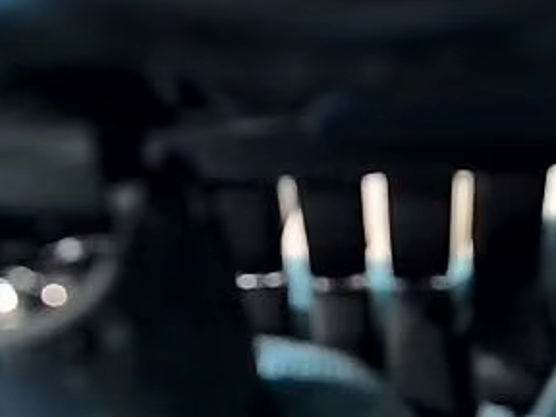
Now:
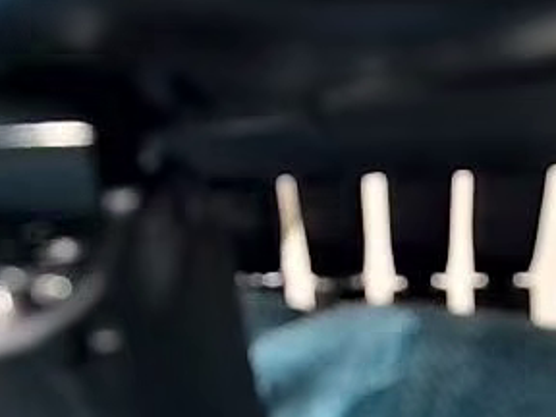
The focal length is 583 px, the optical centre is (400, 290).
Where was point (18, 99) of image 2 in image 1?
on the gripper
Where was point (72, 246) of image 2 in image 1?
moved
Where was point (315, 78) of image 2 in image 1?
on the gripper
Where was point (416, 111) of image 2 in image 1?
on the gripper
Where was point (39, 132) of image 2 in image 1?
moved
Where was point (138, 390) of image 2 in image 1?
on the gripper
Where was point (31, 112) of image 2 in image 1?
on the gripper
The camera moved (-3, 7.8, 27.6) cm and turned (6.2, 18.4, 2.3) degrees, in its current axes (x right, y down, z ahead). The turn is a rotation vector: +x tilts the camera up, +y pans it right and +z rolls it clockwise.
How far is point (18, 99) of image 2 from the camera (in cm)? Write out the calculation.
Match in image 1: it moves with the camera, so can't triangulate
Depth ≈ 6.5 cm
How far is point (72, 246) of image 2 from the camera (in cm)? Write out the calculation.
Match in image 1: it moved, so can't triangulate
Depth ≈ 7.1 cm
